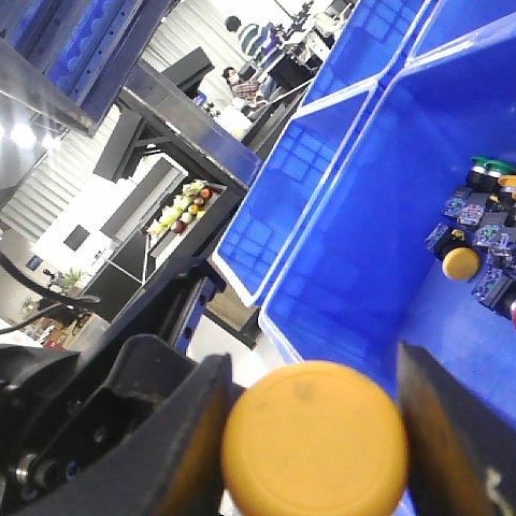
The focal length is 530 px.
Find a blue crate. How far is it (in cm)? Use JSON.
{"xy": [276, 210], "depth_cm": 101.7}
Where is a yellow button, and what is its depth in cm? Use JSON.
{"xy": [462, 260], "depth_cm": 54.7}
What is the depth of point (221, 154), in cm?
102.9
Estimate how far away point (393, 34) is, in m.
1.04
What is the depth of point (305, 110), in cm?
94.8
